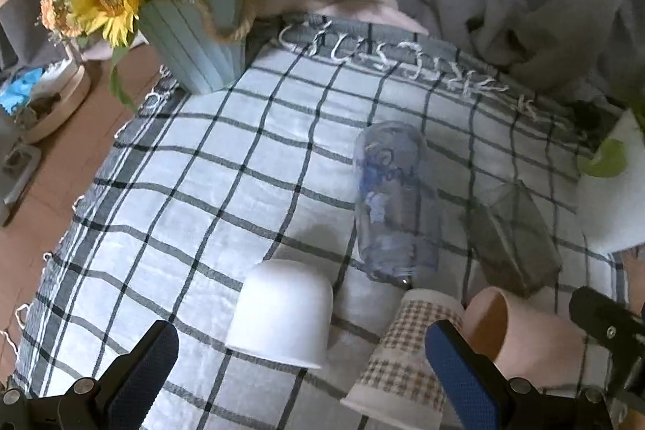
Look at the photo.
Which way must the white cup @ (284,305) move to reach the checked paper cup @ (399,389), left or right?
Right.
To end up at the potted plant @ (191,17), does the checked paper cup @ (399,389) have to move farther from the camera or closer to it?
Farther.
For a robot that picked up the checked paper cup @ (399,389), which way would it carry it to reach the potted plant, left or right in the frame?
Left.
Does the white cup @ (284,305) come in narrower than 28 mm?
No.
